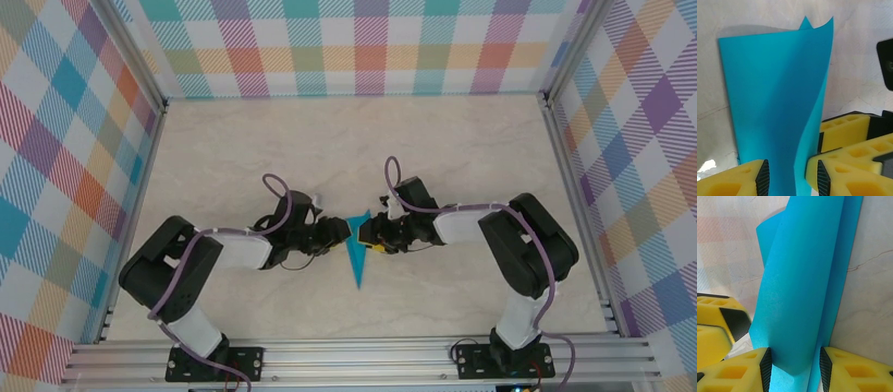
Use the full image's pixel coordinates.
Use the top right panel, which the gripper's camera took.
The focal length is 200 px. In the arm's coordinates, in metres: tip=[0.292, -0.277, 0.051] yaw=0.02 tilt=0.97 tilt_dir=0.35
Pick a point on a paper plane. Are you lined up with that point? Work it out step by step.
Paper plane: at (776, 98)
Going straight down, the gripper lands at: (749, 152)
Error right in the picture ≈ 0.020 m
Error up in the picture ≈ 0.028 m
Picture right, in the arm's axes = (cos(yaw), sin(yaw)) = (cos(0.02), sin(0.02)) = (1.000, 0.020)
Picture up, in the arm's axes = (-sin(yaw), cos(yaw)) = (-0.020, 1.000)
Move = error right × picture right + error up × picture up = 0.020 × (1.000, 0.020) + 0.028 × (-0.020, 1.000) = (0.019, 0.028) m
Target = tip + move = (0.292, -0.277) + (0.019, 0.028) = (0.311, -0.249) m
Distance to move = √(0.019² + 0.028²) = 0.034 m
Lined up (within 0.02 m)? 0.034 ≥ 0.02, so no
